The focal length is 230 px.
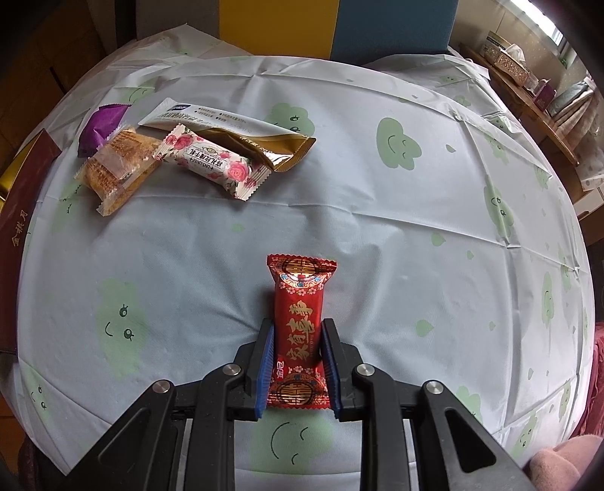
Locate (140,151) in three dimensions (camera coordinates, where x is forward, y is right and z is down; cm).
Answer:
(12.9, -11.6, -8.4)

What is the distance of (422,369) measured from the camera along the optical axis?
0.381 feet

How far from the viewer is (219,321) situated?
12.0 centimetres

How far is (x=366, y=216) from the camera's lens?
14.5cm

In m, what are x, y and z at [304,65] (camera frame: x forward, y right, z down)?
(0.201, 0.009, -0.234)

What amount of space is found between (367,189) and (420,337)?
0.105 meters

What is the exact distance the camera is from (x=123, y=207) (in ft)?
0.448

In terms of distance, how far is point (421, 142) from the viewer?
17.3cm

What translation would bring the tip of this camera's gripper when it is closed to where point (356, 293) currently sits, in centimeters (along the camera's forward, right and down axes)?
(0.0, 3.3, -2.0)

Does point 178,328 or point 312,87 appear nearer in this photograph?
point 178,328

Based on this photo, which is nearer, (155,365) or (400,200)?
(155,365)

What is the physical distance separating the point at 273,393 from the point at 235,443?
0.043 m

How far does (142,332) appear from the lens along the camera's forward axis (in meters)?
0.113

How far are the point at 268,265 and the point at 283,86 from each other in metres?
0.191

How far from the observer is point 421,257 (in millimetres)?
139

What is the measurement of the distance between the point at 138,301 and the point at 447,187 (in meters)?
0.247

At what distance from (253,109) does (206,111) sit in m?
0.042

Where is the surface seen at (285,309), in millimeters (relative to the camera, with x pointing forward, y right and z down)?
(111, -5, 22)

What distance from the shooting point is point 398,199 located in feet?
0.496

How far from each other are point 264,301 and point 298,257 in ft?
0.099

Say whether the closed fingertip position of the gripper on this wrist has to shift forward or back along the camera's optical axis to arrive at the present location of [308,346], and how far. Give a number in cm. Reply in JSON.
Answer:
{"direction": "back", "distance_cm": 2.3}

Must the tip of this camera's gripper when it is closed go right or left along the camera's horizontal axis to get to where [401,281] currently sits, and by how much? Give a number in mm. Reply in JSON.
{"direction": "right", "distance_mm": 64}

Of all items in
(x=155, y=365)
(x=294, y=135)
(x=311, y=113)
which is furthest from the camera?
(x=311, y=113)

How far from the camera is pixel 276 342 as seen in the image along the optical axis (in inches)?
4.21

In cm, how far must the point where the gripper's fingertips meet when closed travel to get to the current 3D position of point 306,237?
5.3

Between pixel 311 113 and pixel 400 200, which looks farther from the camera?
pixel 311 113

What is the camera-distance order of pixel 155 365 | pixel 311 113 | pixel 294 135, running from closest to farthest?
pixel 155 365, pixel 294 135, pixel 311 113
